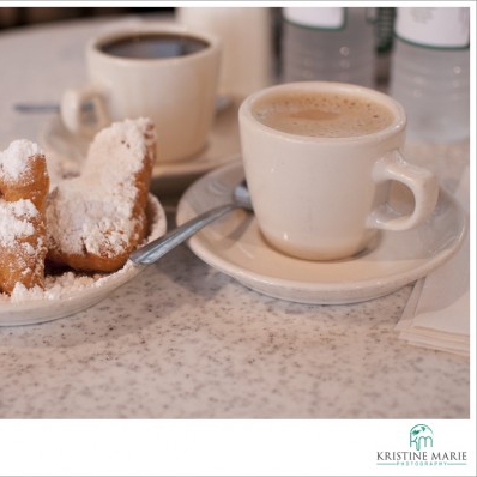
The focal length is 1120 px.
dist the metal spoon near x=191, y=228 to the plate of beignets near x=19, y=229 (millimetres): 95
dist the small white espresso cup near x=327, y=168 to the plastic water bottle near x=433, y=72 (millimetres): 234
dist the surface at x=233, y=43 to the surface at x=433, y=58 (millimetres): 150
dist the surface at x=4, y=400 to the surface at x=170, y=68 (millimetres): 263
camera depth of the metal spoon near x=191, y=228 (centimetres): 59.9
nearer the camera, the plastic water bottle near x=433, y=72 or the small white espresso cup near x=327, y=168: small white espresso cup
